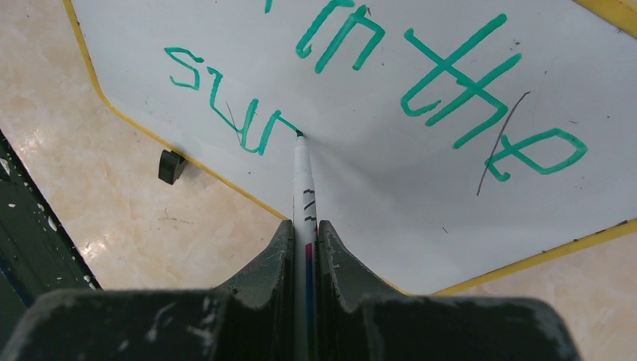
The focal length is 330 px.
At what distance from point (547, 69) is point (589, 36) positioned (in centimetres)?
1.3

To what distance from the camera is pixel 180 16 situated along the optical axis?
6.09 inches

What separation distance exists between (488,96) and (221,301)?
0.119 m

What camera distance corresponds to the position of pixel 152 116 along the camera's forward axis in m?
0.234

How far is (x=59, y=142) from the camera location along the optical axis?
0.934ft

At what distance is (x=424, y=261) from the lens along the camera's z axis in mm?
212

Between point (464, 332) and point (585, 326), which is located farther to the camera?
point (585, 326)

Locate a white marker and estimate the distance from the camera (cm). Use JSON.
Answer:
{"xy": [303, 180], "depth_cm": 14.9}

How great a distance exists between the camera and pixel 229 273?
290 millimetres

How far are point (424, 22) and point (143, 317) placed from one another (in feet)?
0.381

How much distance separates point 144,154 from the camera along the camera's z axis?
28.3 centimetres

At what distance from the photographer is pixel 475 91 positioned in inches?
4.67

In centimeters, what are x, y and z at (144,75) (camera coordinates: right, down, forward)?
(-11.0, -6.8, 20.3)

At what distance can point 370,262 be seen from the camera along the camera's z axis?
24.7 cm

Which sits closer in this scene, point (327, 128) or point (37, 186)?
point (327, 128)

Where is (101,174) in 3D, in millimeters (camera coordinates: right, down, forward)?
(-193, -8, 286)

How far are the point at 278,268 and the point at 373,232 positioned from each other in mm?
137
